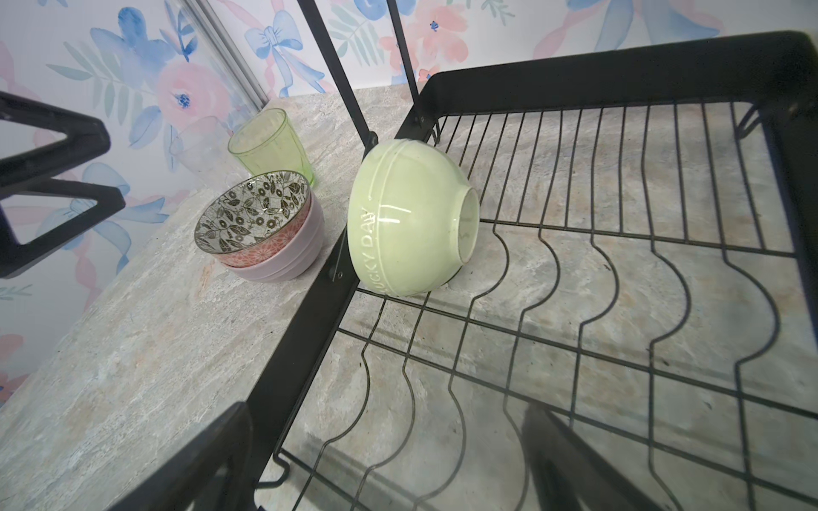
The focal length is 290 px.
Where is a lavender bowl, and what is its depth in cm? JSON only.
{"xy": [299, 256], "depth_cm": 27.7}
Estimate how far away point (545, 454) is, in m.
0.081
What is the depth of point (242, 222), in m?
0.325
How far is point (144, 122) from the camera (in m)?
0.518
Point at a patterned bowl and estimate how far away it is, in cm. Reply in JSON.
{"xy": [252, 212], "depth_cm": 33.0}
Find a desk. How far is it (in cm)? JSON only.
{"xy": [132, 354], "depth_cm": 34.7}
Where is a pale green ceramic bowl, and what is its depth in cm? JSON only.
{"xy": [407, 222], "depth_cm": 17.4}
